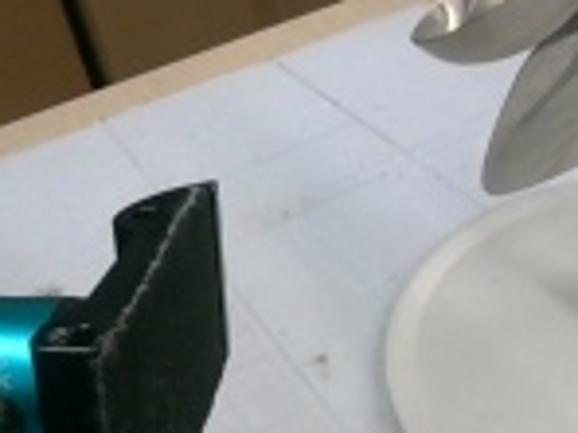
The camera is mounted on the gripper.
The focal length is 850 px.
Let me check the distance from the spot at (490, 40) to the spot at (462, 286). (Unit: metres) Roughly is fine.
0.14 metres.

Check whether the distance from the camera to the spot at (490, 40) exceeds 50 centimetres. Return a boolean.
False

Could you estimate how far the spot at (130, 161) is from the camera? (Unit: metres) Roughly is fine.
0.54 metres.

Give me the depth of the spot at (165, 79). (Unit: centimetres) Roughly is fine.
68 centimetres.

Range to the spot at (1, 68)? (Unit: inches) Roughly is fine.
78 inches.

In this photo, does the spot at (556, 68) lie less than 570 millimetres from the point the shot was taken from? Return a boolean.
True

